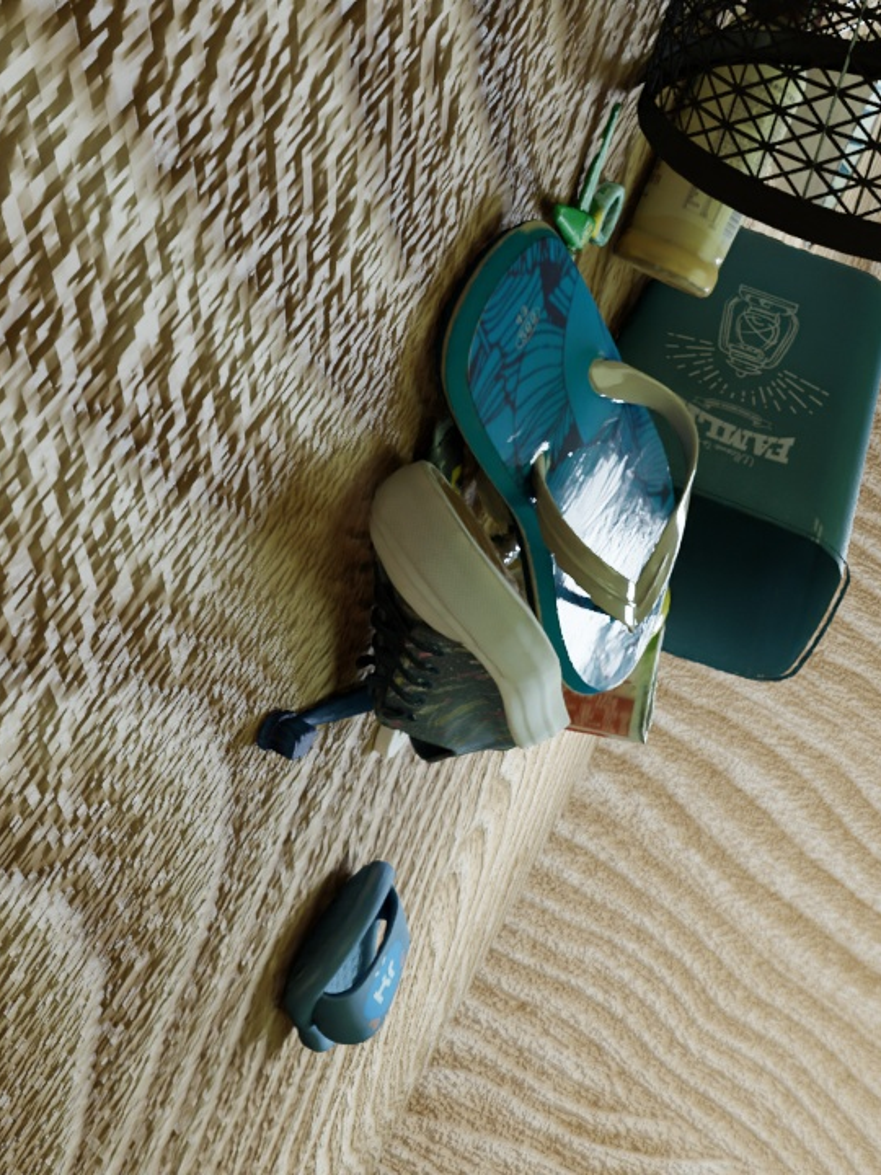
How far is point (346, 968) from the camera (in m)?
0.903
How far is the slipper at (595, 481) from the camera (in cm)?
66.2
